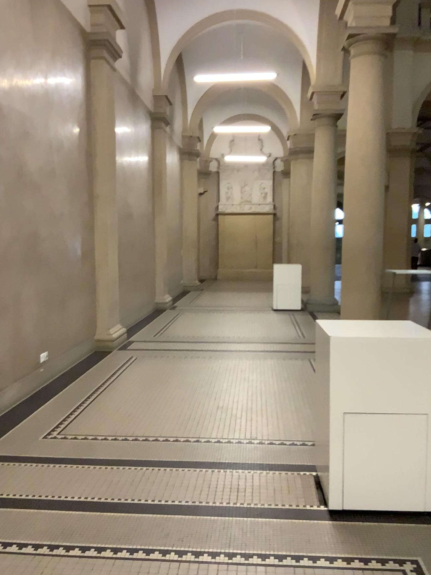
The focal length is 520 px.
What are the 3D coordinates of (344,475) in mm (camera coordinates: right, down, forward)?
(715, 1036, 2875)

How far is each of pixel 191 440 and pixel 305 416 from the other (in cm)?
105

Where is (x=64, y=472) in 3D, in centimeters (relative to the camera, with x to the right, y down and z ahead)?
(-98, 120, 340)

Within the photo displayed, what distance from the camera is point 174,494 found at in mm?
3096

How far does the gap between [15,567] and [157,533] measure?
68 cm

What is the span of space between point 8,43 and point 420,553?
16.1 feet

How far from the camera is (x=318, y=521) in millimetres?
2779

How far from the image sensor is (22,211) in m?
4.89

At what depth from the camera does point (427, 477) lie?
285 centimetres

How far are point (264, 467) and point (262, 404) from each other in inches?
49.5

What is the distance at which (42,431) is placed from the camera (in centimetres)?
415

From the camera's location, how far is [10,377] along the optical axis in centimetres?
474

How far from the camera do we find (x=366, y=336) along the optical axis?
287 cm

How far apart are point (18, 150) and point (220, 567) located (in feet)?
12.9

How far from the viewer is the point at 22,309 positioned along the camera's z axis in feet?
16.2

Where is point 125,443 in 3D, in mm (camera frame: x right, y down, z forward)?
(-668, 1159, 3887)

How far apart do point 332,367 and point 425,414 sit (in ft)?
1.85

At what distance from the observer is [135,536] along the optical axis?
8.74 ft
